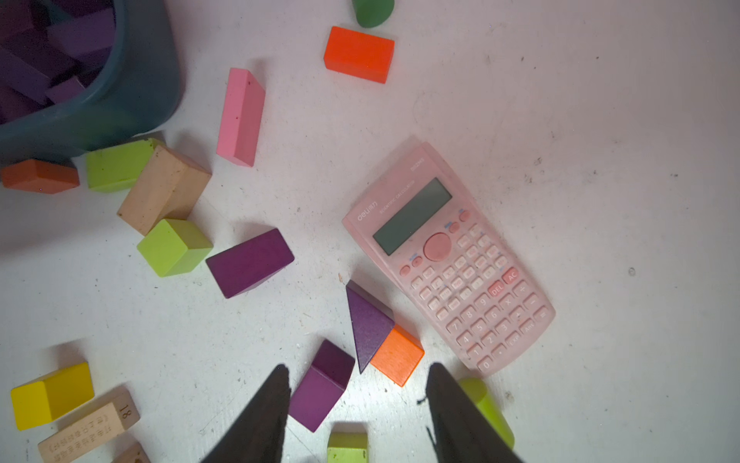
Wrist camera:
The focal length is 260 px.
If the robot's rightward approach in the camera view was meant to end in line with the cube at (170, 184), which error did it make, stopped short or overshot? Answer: Overshot.
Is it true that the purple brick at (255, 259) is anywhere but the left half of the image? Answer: No.
